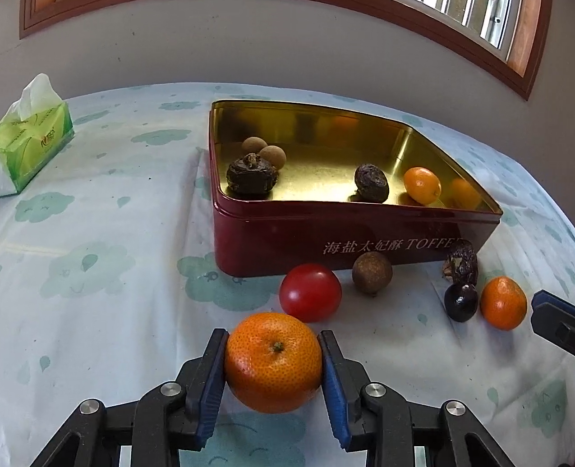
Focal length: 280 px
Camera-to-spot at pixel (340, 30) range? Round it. Approximately 20 in.
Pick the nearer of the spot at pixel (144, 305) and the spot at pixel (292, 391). The spot at pixel (292, 391).
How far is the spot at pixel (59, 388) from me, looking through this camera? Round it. Approximately 3 in.
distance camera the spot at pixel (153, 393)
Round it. Approximately 3 in.
